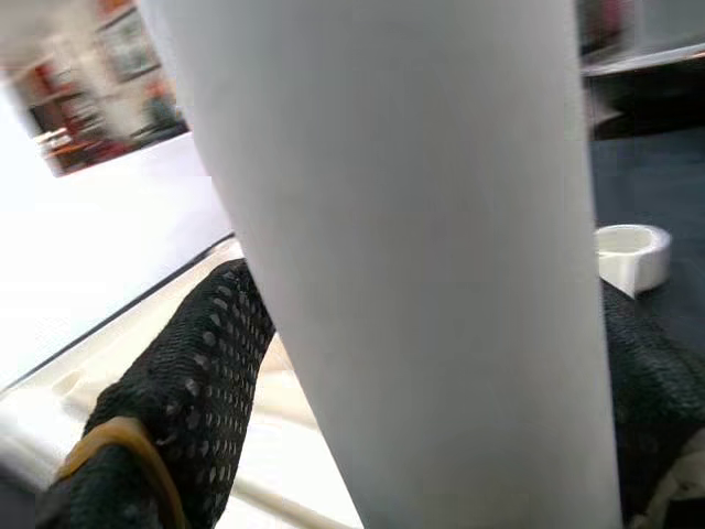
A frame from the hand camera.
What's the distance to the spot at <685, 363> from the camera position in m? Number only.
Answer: 0.057
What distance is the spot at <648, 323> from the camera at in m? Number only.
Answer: 0.064
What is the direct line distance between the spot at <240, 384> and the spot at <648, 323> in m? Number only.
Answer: 0.060
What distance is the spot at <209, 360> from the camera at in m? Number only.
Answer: 0.061
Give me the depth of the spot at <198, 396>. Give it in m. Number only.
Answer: 0.058
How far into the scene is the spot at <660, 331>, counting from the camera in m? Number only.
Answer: 0.063
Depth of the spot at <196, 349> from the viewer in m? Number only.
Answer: 0.061
